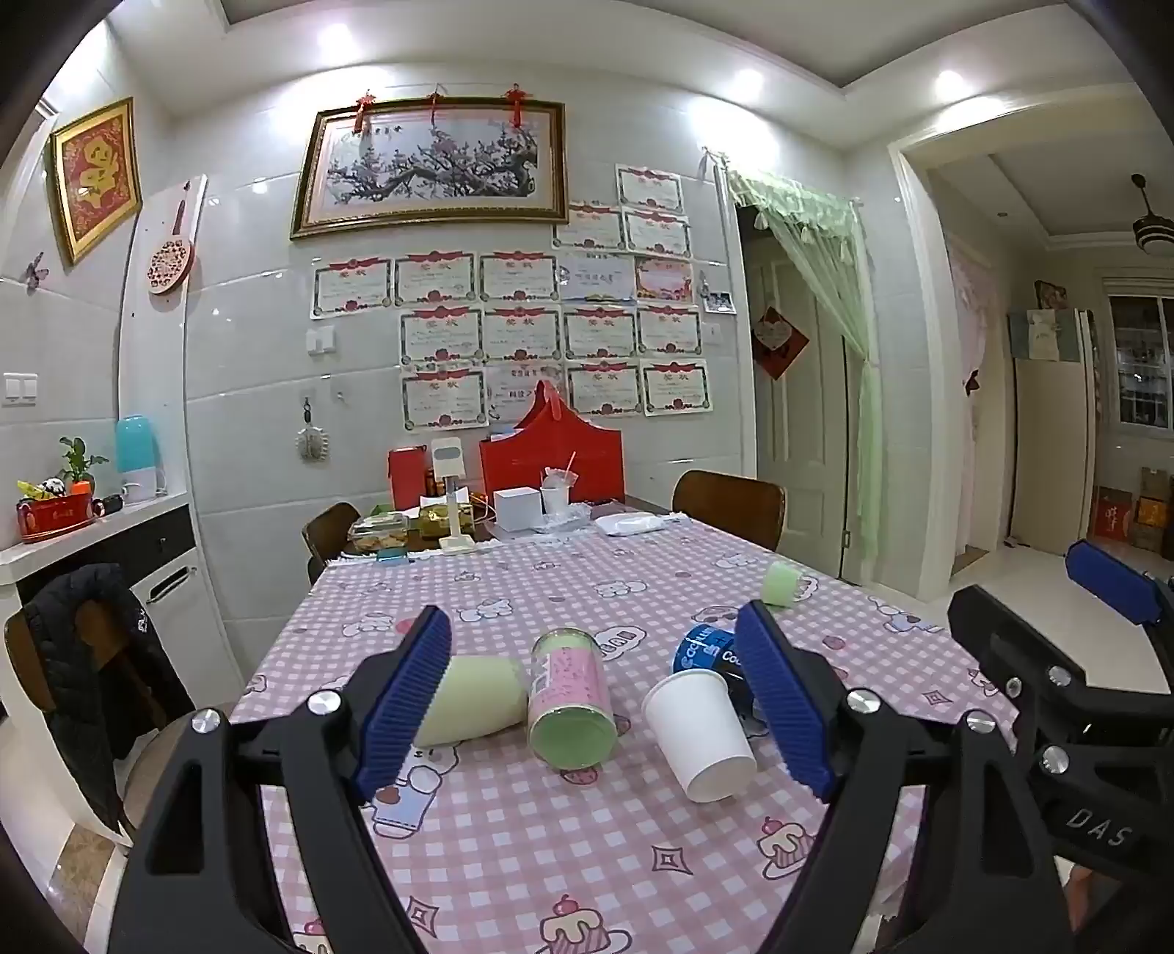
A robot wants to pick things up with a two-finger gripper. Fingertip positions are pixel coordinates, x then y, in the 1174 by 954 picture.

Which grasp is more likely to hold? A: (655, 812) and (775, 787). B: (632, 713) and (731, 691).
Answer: B

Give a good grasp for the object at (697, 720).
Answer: [[648, 747], [748, 729]]

